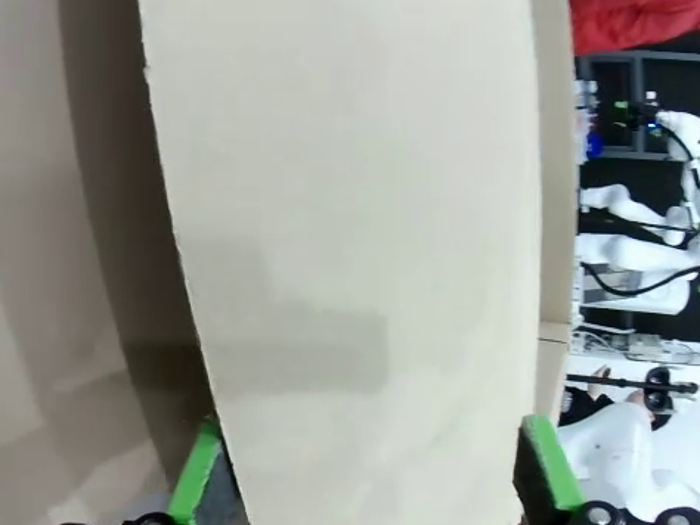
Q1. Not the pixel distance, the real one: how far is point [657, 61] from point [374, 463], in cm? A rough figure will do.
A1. 469cm

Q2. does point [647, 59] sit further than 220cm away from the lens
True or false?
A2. True

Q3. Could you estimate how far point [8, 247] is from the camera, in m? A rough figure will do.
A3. 0.11m

